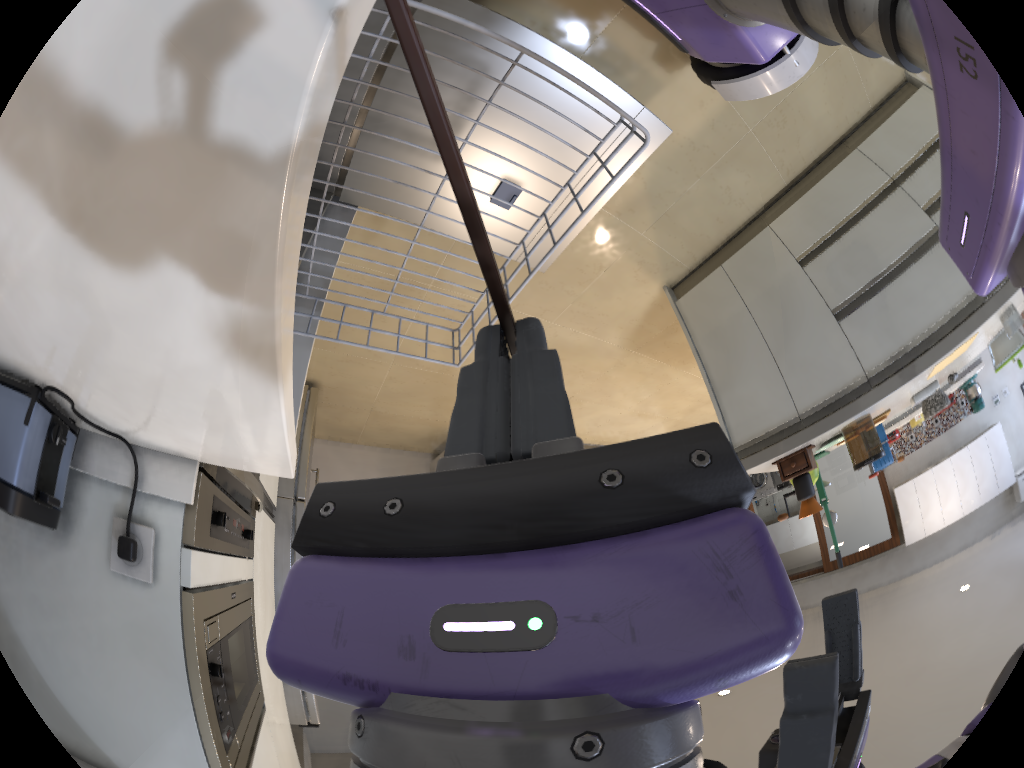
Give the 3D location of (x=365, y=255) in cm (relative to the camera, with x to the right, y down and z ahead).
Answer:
(-52.4, -46.0, 111.2)

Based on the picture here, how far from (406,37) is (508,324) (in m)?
0.11

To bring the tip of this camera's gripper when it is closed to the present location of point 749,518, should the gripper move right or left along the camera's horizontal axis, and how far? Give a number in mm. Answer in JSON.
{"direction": "right", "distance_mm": 38}

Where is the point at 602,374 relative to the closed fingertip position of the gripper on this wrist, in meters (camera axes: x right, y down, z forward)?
(0.547, -0.042, 1.908)

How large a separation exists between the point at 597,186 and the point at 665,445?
0.93 m

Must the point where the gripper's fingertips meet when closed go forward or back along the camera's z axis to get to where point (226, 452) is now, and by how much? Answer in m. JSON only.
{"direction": "forward", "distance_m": 0.191}

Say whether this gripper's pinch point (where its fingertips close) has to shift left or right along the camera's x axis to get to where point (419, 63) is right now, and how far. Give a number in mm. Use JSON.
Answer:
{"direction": "left", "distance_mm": 22}

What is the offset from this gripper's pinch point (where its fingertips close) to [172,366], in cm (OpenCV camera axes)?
(-27.3, 0.1, 3.1)

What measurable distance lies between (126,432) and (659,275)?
1.69 m

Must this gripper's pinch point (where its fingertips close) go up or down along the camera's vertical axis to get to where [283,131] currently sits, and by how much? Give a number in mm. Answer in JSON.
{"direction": "up", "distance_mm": 78}

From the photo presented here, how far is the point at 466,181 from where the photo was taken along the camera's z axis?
82mm

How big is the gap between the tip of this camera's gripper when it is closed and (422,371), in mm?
1732

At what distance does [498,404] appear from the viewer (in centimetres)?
10.2

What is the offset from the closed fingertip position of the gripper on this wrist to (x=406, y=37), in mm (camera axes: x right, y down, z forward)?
(-24, -58, -108)

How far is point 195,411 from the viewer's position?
247 millimetres

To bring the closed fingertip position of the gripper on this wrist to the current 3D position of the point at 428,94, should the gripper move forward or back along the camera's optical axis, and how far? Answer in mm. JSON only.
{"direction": "back", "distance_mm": 94}

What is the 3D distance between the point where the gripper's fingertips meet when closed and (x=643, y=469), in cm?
10.1

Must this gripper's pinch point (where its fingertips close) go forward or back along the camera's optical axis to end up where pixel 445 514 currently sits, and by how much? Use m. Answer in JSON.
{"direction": "back", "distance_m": 0.091}

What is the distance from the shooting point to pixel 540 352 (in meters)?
0.12

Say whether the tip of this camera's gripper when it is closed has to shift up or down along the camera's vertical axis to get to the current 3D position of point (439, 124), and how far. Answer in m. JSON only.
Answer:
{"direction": "up", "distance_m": 0.047}
